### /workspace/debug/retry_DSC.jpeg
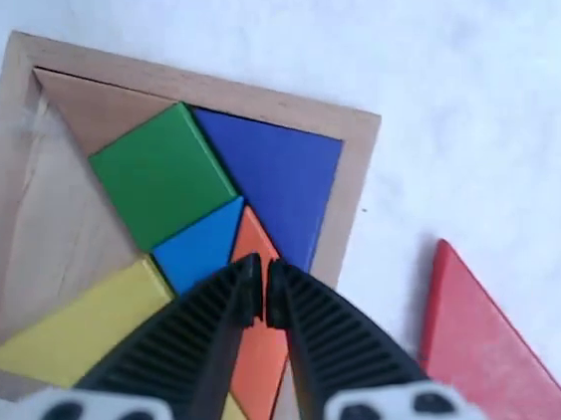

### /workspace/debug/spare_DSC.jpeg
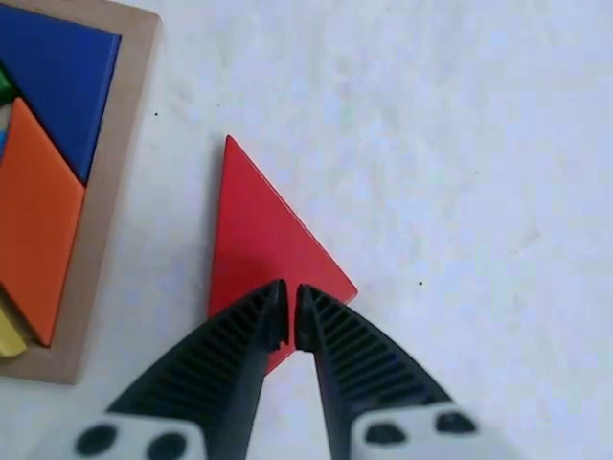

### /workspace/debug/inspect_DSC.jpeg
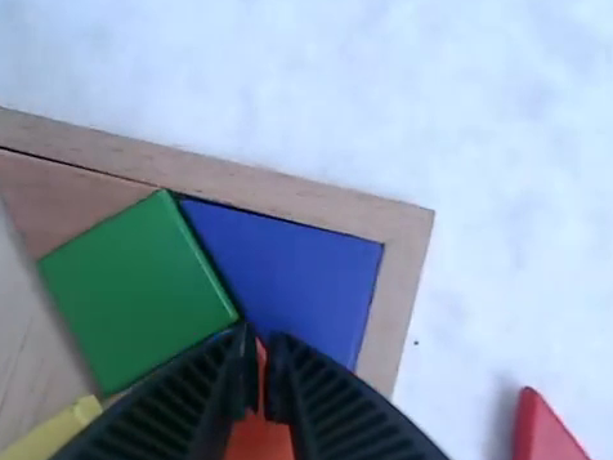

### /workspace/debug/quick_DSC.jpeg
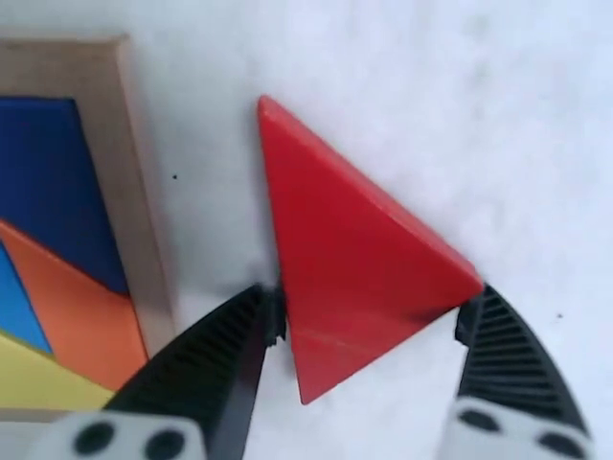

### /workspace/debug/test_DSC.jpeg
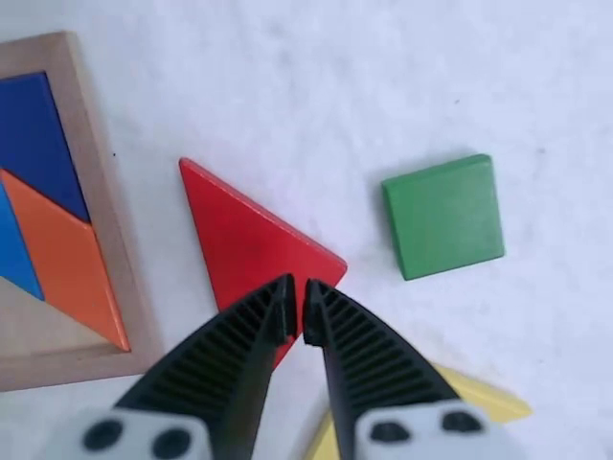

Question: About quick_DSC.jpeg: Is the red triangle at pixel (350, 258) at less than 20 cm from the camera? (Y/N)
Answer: Y

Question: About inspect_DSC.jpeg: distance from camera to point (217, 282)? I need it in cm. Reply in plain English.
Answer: From the look of it, point (217, 282) is 13 cm from the camera.

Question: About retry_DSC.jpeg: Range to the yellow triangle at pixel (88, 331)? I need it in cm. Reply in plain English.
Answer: From where the picture was taken, the yellow triangle at pixel (88, 331) is about 15 cm away.

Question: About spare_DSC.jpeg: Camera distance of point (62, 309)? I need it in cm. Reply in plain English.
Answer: The distance from the camera to point (62, 309) comes out to 13 cm.

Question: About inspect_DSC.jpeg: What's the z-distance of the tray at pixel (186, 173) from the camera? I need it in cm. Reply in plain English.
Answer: The estimated depth of the tray at pixel (186, 173) from the camera is 13 cm.

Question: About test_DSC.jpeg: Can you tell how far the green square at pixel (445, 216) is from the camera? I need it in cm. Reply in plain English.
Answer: The distance between the lens and the green square at pixel (445, 216) is 14 cm.

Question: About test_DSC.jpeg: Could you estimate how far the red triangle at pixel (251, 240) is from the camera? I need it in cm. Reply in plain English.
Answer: The camera is separated from the red triangle at pixel (251, 240) by 15 cm.

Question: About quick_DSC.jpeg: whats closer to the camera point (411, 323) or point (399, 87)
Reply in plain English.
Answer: Weighing point (411, 323) against point (399, 87) for camera distance, the nearer is point (399, 87).

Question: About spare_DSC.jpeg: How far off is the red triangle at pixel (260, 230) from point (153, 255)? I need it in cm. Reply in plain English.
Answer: The real-world distance between point (153, 255) and the red triangle at pixel (260, 230) is approximately 4 cm.

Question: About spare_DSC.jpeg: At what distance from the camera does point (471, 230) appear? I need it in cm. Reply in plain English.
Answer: Along the camera's viewing axis, point (471, 230) is 16 cm out.

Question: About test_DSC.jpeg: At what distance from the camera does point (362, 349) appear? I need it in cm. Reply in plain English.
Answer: The distance from the camera to point (362, 349) comes out to 10 cm.

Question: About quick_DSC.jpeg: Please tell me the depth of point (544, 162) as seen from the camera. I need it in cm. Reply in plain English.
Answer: The distance from the camera to point (544, 162) comes out to 10 cm.

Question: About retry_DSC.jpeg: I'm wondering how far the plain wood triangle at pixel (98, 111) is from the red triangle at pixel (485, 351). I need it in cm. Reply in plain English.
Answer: The direct distance between the red triangle at pixel (485, 351) and the plain wood triangle at pixel (98, 111) works out to 14 cm.

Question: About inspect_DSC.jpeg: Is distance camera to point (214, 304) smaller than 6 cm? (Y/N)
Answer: N

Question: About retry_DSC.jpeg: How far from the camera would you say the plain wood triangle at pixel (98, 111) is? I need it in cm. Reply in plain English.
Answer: From the look of it, the plain wood triangle at pixel (98, 111) is 14 cm from the camera.

